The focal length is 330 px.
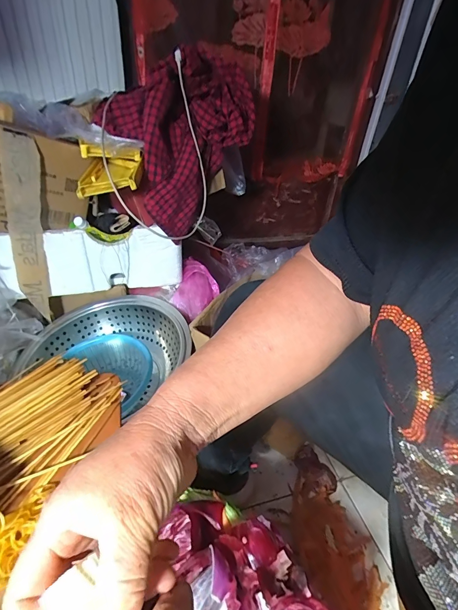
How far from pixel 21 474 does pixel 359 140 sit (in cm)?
162.0

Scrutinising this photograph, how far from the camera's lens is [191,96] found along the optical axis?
685 millimetres

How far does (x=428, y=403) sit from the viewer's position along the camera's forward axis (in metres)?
0.182

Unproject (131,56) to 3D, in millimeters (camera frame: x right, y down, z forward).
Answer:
(-351, -897, 1183)

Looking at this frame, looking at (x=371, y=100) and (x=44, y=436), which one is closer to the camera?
(x=44, y=436)

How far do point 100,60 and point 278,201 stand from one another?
2.796ft

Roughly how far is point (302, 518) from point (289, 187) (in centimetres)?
127.6

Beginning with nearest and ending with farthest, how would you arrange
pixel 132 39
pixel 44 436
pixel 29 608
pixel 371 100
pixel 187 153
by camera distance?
pixel 29 608
pixel 44 436
pixel 187 153
pixel 132 39
pixel 371 100

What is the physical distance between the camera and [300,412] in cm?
35.6

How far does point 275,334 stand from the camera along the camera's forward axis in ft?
0.849

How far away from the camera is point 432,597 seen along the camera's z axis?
234mm

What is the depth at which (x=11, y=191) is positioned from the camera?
0.621m

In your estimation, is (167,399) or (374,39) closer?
(167,399)

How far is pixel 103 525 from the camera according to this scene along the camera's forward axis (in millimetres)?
170

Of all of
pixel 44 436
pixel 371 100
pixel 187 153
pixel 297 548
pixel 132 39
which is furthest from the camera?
pixel 371 100

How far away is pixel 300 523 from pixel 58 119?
0.931m

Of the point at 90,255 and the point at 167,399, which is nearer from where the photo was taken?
the point at 167,399

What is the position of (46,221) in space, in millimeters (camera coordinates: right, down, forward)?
(-389, -179, 700)

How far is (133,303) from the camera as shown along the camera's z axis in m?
0.799

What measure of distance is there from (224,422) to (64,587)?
4.89 inches

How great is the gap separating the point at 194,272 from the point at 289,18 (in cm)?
98.6

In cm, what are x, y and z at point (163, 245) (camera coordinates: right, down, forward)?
(-15.0, -13.8, 75.9)

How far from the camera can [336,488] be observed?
2.177 ft
